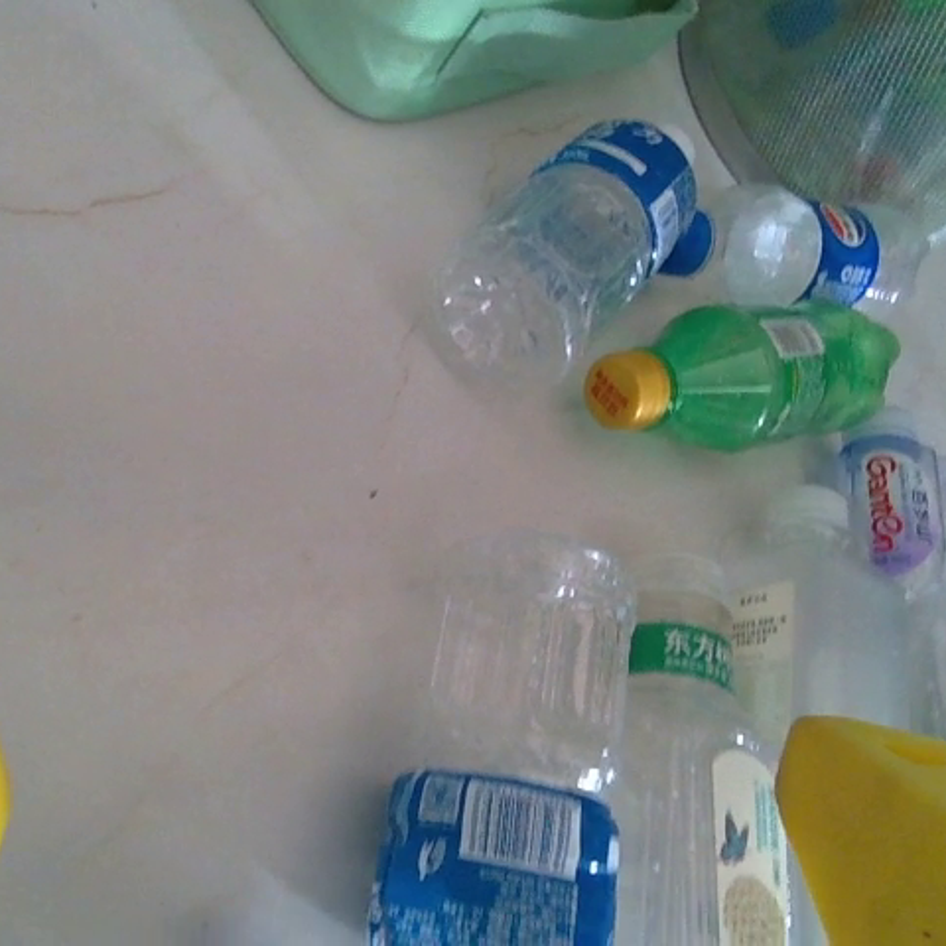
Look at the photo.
Prompt: Would nudging the camera rightward bring the green label seen at (663, 649) closer to the middle of the view?
Response: yes

Prompt: Which gripper side, left or right, should face away from the green bottle seen at (734, 375) for a sideways push, as the camera sees it?
Response: left

